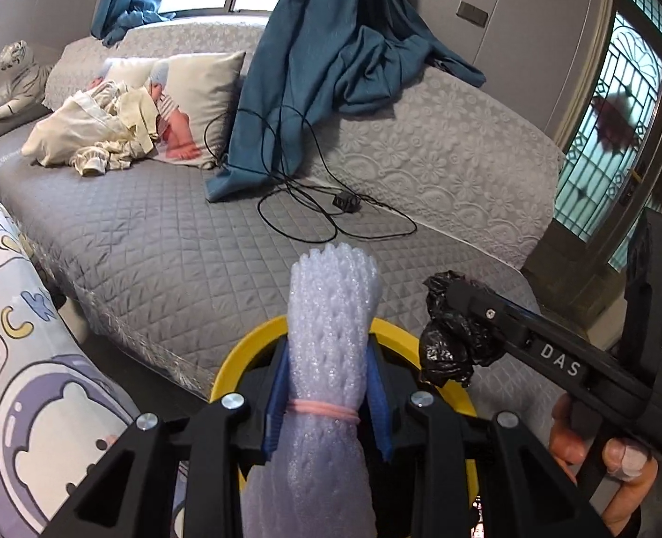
Which is at less depth: the grey quilted sofa @ (177, 247) or the blue curtain @ (327, 74)?
The grey quilted sofa.

Which is at less depth: the yellow-rimmed bin @ (252, 350) or the black bag @ (453, 346)?
The black bag.

Which is at less depth: the spot at (307, 502) or the spot at (494, 71)?
The spot at (307, 502).

Which is at less depth: the spot at (476, 317) or the spot at (151, 104)?
The spot at (476, 317).

Which is at less depth: the spot at (274, 384) or the spot at (136, 75)?
The spot at (274, 384).

What's the distance from my viewpoint to the spot at (356, 118)?
74.0 cm.

